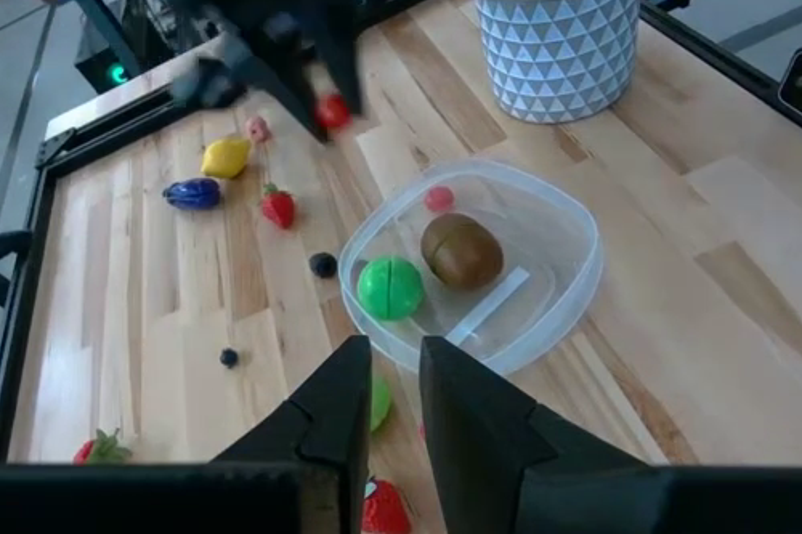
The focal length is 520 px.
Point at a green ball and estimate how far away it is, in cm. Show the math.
Location: (390, 287)
Edges: (356, 289), (424, 289)
Size in pixels = 424 - 356 = 68 px
True size ≈ 5.0 cm
Distance = focal length · true size / size in pixels = 520 · 5.0 / 68 = 38.2 cm
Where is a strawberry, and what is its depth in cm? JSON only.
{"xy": [276, 209], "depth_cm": 50.4}
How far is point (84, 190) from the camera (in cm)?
68.5
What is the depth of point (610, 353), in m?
0.344
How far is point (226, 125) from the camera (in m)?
0.662
